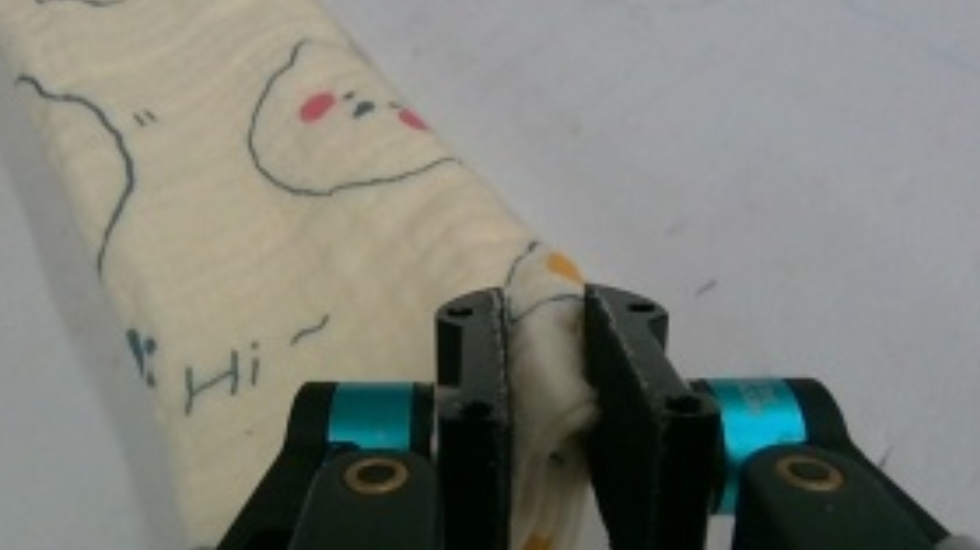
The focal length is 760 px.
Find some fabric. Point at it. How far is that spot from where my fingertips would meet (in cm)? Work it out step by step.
Where the fingertips would meet: at (524, 369), depth: about 11.2 cm
Fabric: at (288, 218), depth: about 13.3 cm
Forward = object depth - fingertip depth = 13.3 - 11.2 = 2.1 cm
Right of the fingertips: about -3.9 cm
Down from the fingertips: about -2.5 cm
Total distance = sqrt(forward^2 + right^2 + down^2) = sqrt(2.1^2 + (-3.9)^2 + (-2.5)^2) = 5.1 cm
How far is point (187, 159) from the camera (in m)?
0.156
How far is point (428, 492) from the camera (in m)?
0.066
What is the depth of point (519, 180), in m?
0.165
